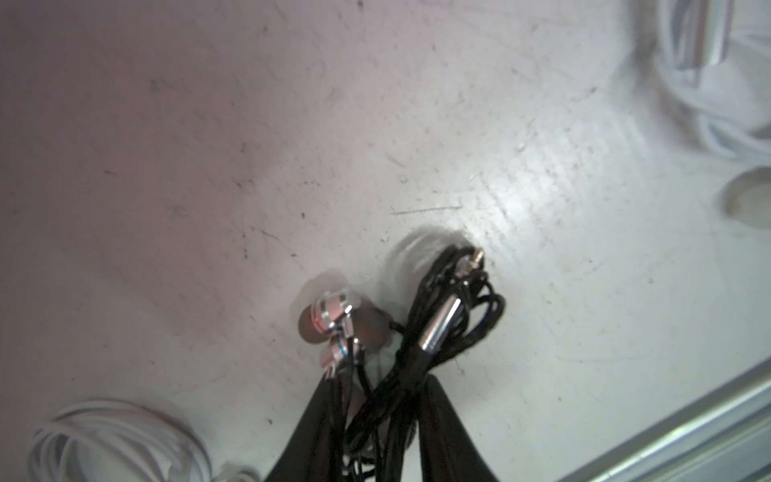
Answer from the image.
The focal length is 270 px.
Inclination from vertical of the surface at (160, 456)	78°
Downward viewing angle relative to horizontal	73°
